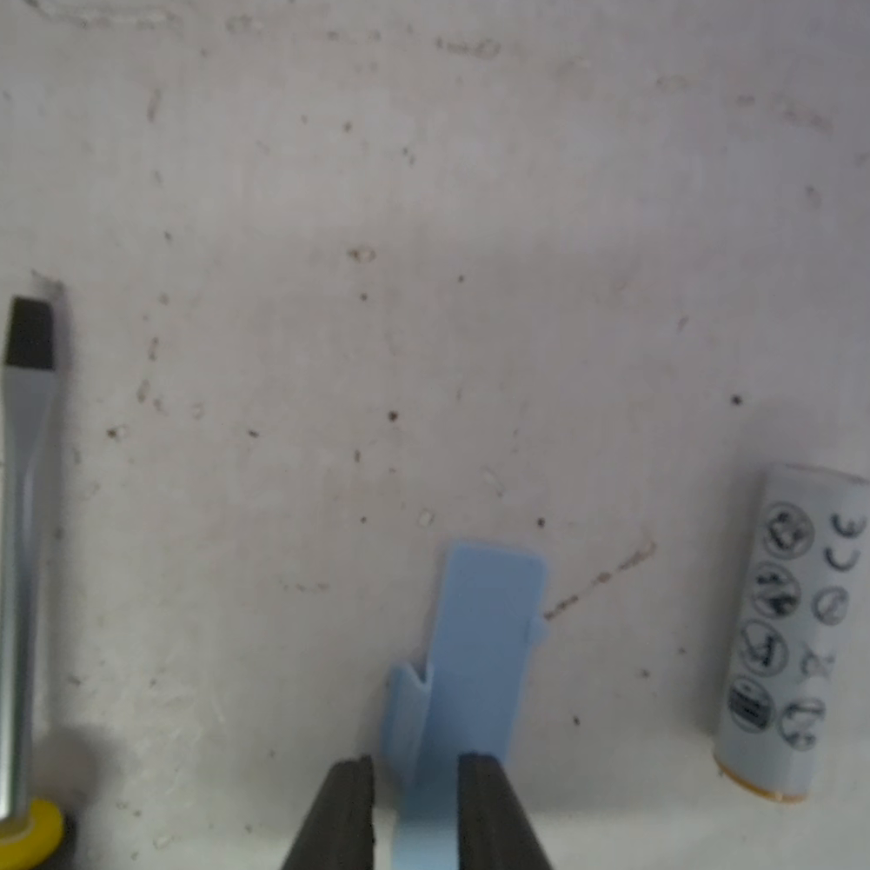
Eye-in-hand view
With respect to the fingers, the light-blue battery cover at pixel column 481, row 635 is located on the right.
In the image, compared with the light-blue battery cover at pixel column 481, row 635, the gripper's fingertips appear lower.
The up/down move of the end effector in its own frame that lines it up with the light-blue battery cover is 2 centimetres up.
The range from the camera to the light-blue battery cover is 10 centimetres.
